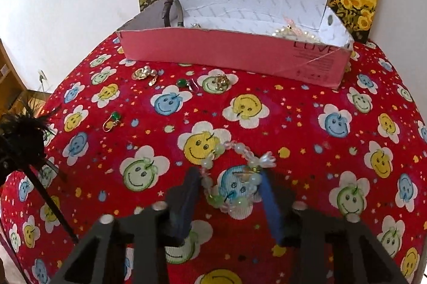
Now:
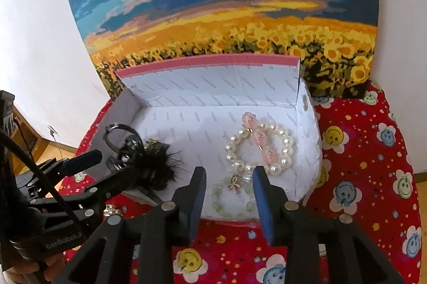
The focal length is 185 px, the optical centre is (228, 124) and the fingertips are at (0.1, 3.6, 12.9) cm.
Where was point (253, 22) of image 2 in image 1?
out of view
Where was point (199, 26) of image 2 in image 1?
out of view
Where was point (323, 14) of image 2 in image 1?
out of view
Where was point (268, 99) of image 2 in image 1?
[299, 20]
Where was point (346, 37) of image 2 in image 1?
out of view
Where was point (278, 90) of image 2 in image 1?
[308, 13]
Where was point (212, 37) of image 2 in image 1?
out of view
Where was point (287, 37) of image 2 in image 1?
out of view
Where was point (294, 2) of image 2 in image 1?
out of view
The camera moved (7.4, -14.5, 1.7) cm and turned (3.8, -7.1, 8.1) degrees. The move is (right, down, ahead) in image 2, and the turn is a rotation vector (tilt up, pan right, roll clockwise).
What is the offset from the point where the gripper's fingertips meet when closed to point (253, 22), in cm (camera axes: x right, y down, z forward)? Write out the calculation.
In image 1: out of view, so can't triangulate
Depth ≈ 19.7 cm
Right of the camera ≈ 3.0 cm
Down from the camera ≈ -12.4 cm
Offset = (right, down, depth) - fingertips = (3.0, -12.4, 19.7) - (0.1, 3.6, 12.9) = (2.9, -16.0, 6.8) cm
Would closing now pinch that exact spot? no
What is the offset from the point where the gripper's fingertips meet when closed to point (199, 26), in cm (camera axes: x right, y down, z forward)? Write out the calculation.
In image 1: out of view, so can't triangulate
Depth ≈ 21.4 cm
Right of the camera ≈ -3.8 cm
Down from the camera ≈ -12.8 cm
Offset = (right, down, depth) - fingertips = (-3.8, -12.8, 21.4) - (0.1, 3.6, 12.9) = (-3.9, -16.4, 8.5) cm
Would closing now pinch that exact spot? no
